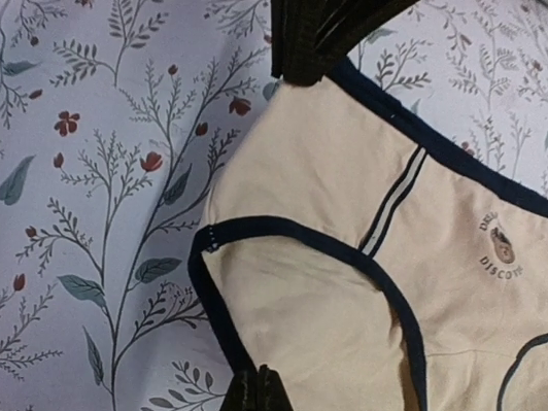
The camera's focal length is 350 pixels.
What distance is the surface at (108, 284) from the camera at? No need to be exact. Write numbers in words.
Answer: fifteen centimetres
Nearer to camera: the surface at (316, 199), or the surface at (345, 22)?
Answer: the surface at (345, 22)
Which one is farther, camera-wise: the surface at (366, 252) or the surface at (127, 38)?
Answer: the surface at (127, 38)
Give an estimate of the distance between the surface at (184, 190) and the surface at (345, 22). No need to be exact. Write numbers in words.
Answer: eleven centimetres
From where this photo was taken, how far away is the surface at (322, 170)? No need to be exact. Write numbers in words.
Answer: seventeen centimetres
the depth at the surface at (184, 190)? No need to be exact. Write numbers in words.
Answer: seventeen centimetres
